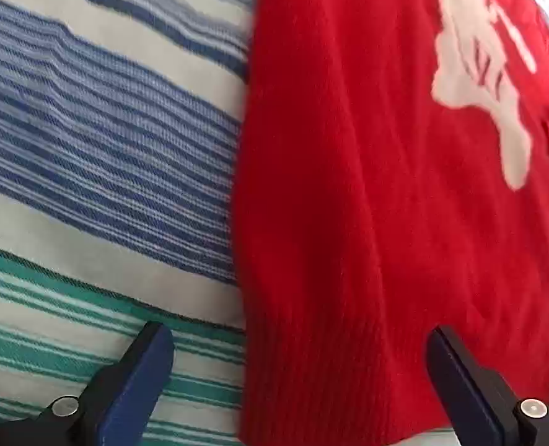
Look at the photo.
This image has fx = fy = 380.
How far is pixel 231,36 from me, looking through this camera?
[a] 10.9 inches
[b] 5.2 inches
[b]
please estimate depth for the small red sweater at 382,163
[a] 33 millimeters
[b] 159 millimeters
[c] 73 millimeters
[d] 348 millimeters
[b]
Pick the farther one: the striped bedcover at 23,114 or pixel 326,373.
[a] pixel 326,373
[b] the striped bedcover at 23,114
[a]
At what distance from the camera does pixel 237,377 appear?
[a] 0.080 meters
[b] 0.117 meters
[b]
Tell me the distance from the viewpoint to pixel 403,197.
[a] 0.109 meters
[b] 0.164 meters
[b]
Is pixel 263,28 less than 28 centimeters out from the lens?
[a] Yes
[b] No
[a]
